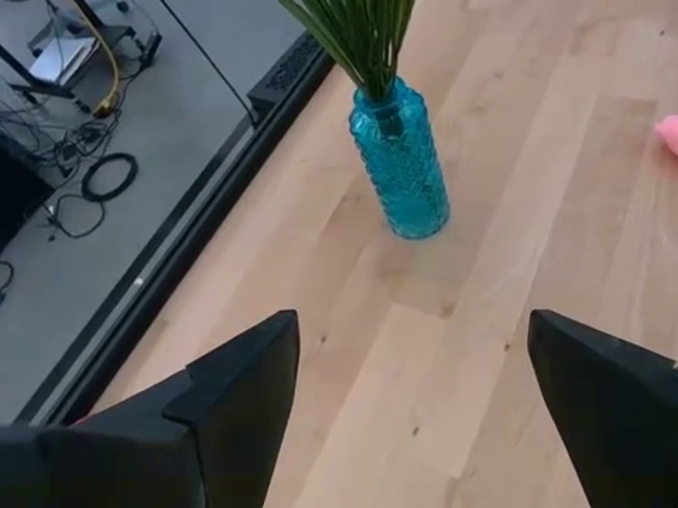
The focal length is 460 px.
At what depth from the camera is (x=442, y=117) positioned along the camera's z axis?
1.501ft

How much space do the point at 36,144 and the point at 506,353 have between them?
3209mm

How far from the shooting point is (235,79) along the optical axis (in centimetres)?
254.2

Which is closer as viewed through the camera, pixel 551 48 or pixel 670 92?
pixel 670 92

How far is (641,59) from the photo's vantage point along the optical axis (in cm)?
40.7

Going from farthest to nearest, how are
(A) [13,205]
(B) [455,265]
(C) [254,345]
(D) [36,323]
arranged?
(A) [13,205], (D) [36,323], (B) [455,265], (C) [254,345]

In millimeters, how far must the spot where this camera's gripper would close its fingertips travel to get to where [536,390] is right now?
229

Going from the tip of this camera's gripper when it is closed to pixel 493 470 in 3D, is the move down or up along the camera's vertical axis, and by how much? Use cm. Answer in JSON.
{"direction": "down", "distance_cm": 11.6}

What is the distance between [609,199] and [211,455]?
371mm

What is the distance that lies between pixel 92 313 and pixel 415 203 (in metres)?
1.969

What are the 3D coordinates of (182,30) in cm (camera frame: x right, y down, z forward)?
(-102.8, -148.3, 311.1)

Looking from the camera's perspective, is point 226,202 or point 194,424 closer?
point 194,424

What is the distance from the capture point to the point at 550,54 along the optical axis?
17.79 inches

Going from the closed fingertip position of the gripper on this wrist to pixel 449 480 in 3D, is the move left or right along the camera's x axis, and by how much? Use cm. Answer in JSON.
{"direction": "right", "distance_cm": 5.3}

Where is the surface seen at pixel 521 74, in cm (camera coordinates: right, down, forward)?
(18.6, -18.3, 45.1)

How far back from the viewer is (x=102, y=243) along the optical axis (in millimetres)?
2203

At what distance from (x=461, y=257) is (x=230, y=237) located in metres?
0.233

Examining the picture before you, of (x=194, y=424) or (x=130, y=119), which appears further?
(x=130, y=119)

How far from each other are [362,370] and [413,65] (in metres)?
0.355

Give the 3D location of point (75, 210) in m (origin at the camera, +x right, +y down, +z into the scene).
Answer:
(-1.340, -0.219, 2.427)

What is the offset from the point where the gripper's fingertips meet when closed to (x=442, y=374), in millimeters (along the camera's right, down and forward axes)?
(56, 66, 214)

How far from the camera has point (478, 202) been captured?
38.8cm

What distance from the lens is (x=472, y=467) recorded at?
284 mm

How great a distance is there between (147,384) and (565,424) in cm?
39.3

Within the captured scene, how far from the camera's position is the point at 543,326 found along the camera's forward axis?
0.314 feet

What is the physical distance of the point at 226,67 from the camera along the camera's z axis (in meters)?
2.639

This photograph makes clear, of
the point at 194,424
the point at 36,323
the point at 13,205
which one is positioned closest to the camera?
the point at 194,424
